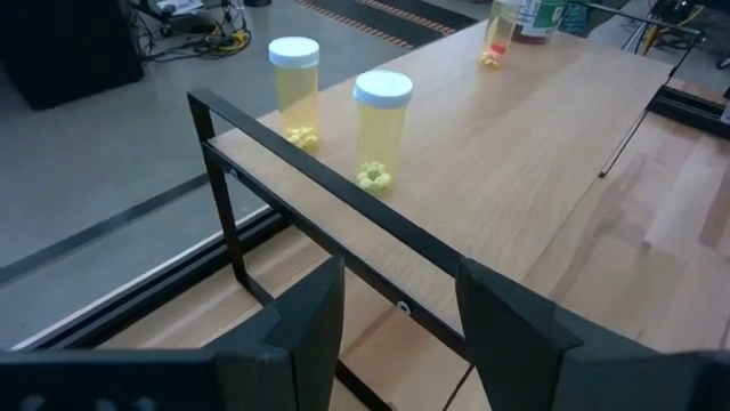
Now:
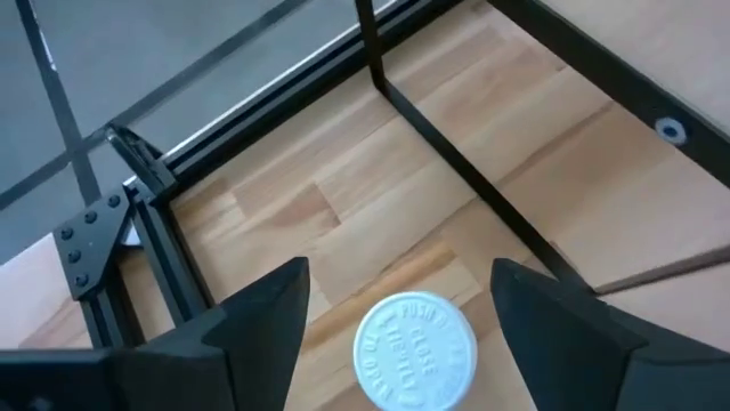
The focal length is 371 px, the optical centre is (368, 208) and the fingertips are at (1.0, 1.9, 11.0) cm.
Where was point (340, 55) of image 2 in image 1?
[206, 255]
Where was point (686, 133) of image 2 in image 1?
[409, 308]
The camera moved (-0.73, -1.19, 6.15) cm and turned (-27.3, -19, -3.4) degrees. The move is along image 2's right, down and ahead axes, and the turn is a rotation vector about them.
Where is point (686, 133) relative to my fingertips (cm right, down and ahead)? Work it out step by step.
Match in image 1: (409, 308)
Lens distortion: small
With the camera's turn undone = (409, 308) rotated by (27.3, 19, 3.4) degrees = (543, 133)
Parallax in x = 543 - 686 = -143 px
Pixels from centre = 543 - 368 = 175 px
Depth = (focal length · move right - pixels from centre · move ahead) / parallax = (371 · (-0.73) - 175 · 6.15) / (-143) = (-270.83 - 1076.25) / (-143) = -1347.08 / (-143) = 9.4 cm
Right of the camera = (x - centre x) · depth / focal length = (686 - 368) · 9.4 / 371 = 8.1 cm
Down from the camera = (y - centre y) · depth / focal length = (133 - 208) · 9.4 / 371 = -1.9 cm
Offset = (right, down, depth) - fingertips = (8.1, -1.9, 9.4) - (1.0, 1.9, 11.0) = (7.1, -3.8, -1.6) cm
Between the fingers? no
